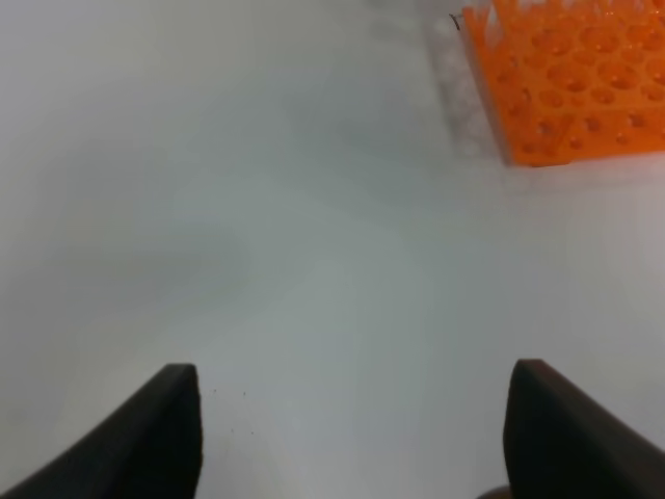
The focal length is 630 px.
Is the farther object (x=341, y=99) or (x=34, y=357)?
(x=341, y=99)

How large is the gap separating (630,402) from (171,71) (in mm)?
383

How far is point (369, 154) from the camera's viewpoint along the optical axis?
0.445 meters

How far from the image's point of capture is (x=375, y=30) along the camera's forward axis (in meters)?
0.514

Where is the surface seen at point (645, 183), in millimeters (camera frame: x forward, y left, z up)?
(438, -215, 43)

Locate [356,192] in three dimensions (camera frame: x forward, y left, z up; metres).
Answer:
(0.427, -0.017, 0.036)

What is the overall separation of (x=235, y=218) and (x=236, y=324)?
7.6 cm

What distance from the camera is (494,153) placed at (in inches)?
17.66

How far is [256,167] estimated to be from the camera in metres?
0.436

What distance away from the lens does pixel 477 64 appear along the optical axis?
49.4cm

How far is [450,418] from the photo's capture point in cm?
34.7

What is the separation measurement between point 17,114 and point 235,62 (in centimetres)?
16.1

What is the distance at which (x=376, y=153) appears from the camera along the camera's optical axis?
44.6cm

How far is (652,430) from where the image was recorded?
1.140 ft

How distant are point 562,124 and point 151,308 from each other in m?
0.280

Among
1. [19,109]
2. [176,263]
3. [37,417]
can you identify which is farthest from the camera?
[19,109]

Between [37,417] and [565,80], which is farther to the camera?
[565,80]

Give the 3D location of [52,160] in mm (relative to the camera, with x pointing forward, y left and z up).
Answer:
(433, 190, 58)

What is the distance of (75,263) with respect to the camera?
392 millimetres

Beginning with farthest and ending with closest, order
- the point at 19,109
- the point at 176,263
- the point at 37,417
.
the point at 19,109, the point at 176,263, the point at 37,417

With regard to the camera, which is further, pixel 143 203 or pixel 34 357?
pixel 143 203

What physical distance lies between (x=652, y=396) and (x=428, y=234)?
6.20 inches

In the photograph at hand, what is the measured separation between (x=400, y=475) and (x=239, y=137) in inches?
9.86
